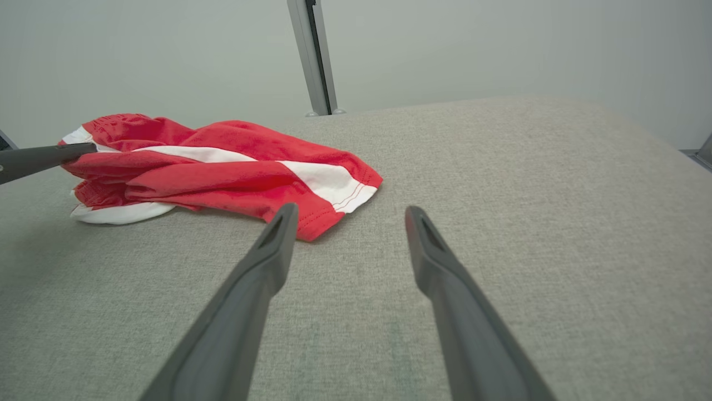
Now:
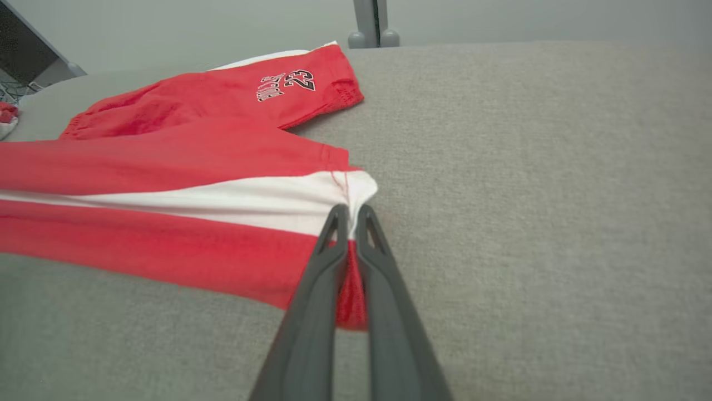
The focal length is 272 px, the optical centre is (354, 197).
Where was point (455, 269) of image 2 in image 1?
hidden
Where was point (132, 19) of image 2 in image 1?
[100, 109]
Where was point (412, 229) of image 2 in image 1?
[383, 218]
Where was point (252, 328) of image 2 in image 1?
hidden
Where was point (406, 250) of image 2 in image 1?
[381, 232]
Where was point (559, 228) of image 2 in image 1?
[490, 202]
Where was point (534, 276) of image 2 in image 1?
[480, 234]
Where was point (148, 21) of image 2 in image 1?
[117, 110]
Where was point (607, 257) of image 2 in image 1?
[527, 214]
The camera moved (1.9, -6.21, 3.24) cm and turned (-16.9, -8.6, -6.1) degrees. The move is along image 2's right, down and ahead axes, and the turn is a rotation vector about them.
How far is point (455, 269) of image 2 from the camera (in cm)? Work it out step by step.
Same point in image 1: hidden, so can't triangulate
Depth by eye ~ 15.6 cm
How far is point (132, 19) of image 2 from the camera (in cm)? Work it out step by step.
Same point in image 1: (100, 109)
Lens distortion: too large to triangulate
Depth by eye ~ 64.4 cm
